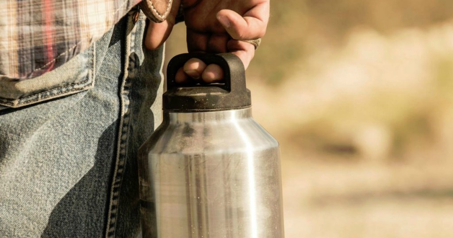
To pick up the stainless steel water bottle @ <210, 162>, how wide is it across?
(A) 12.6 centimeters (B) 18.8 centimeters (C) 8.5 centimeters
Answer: A
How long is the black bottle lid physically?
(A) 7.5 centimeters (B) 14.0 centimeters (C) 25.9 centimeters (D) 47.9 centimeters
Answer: A
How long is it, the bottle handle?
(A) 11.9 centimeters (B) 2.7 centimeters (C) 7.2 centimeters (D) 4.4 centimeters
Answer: C
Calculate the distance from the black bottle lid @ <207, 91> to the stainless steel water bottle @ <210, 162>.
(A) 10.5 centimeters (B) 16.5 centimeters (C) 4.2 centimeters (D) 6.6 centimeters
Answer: D
